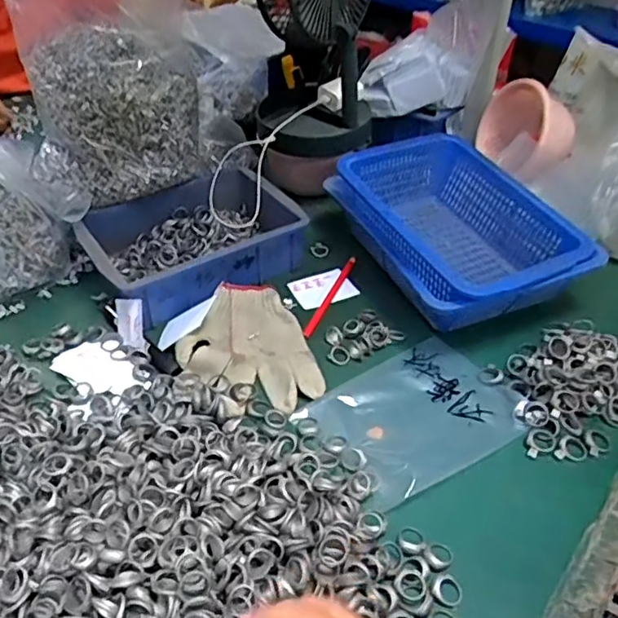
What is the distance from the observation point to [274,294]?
707 millimetres

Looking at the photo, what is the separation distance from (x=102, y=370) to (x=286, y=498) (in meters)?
0.26

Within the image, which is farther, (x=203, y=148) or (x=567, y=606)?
(x=203, y=148)

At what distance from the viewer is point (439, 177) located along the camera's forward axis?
0.81 m

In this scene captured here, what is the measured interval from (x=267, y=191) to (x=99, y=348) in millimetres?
296

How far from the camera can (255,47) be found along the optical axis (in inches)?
45.11

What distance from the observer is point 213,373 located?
2.013 feet

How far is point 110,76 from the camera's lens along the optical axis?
707 millimetres

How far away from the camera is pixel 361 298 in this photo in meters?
0.73

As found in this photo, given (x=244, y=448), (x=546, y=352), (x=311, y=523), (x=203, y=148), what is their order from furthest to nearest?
(x=203, y=148)
(x=546, y=352)
(x=244, y=448)
(x=311, y=523)

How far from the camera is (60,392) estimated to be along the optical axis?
1.980 ft

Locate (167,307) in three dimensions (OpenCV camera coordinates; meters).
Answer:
(-0.159, -0.001, 0.675)

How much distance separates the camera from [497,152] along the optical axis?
1071mm

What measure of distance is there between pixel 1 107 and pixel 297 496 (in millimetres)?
949

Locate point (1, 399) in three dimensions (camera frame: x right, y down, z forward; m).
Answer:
(-0.299, 0.088, 0.585)

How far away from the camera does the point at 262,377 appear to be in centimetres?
61.6

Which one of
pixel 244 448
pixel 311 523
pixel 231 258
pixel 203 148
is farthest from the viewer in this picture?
pixel 203 148

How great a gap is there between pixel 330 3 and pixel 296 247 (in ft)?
1.05

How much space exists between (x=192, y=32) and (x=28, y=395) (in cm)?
84.9

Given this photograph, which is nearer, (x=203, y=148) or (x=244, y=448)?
(x=244, y=448)

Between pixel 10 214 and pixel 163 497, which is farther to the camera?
pixel 10 214

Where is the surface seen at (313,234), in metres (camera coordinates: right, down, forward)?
(0.006, -0.101, 0.818)

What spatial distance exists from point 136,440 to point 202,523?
0.359ft
